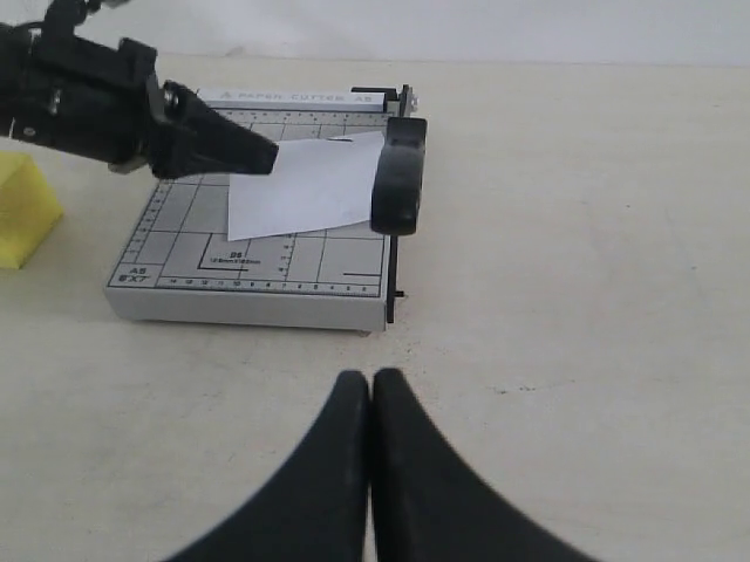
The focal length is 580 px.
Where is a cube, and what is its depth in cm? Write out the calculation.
Position in the image: (22, 211)
Opposite edges: (31, 158), (31, 255)
Apparent size = 255 - 158 = 97 px
Real size: about 7.2 cm
Distance = focal length * real size / apparent size = 580 * 7.2 / 97 = 43.1 cm
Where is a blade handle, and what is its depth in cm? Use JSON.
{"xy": [399, 177], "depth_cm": 23.0}
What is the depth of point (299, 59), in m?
0.636
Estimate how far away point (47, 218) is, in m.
0.445
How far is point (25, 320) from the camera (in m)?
0.394
